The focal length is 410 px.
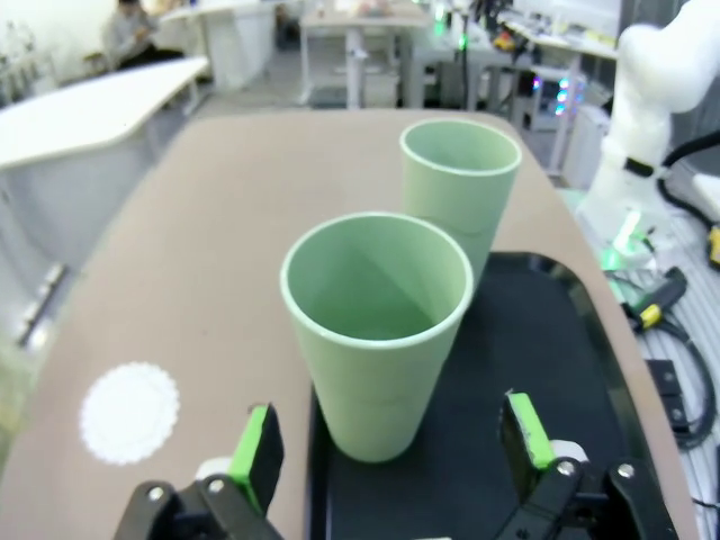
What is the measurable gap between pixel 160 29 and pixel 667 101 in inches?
142.17

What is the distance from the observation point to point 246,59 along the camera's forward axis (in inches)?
130.31

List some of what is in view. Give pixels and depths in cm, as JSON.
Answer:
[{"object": "tray", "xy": [563, 339], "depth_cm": 34.7}]

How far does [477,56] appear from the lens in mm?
1732

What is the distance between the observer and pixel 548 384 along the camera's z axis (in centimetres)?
31.5

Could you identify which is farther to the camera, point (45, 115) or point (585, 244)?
point (45, 115)

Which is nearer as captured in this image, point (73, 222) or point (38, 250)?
point (73, 222)

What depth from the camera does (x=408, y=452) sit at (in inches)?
11.07

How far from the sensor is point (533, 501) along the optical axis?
80 mm

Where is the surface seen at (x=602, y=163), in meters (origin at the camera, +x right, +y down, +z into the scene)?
(0.422, -0.197, 0.612)

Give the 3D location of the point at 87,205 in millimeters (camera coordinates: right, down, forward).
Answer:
(-934, -247, 1189)

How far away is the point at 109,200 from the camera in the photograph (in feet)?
3.91

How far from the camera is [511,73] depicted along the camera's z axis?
1.96 meters

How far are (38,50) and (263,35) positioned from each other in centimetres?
261.8

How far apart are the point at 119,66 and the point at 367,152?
3316 millimetres

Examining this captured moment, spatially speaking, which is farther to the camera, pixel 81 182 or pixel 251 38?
pixel 251 38

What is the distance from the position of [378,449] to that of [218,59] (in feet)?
12.56

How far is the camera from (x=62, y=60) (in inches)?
127.28
